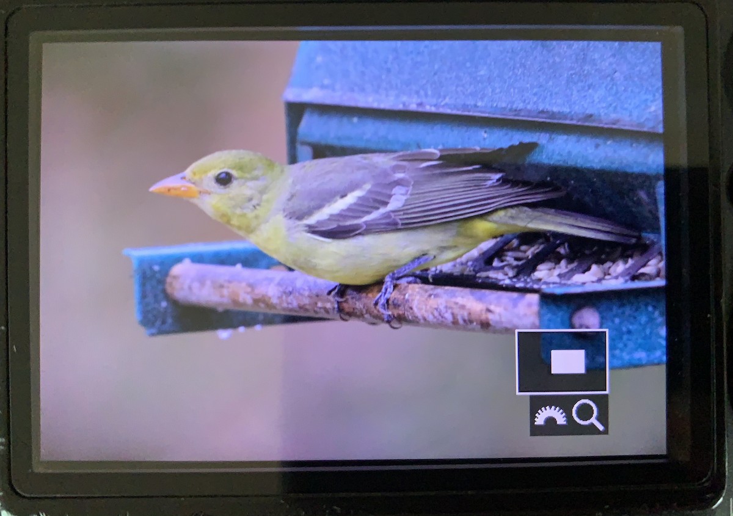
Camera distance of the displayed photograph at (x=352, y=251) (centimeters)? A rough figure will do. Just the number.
9
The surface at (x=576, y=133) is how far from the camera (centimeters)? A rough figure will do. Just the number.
8
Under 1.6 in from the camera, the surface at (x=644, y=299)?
Nope
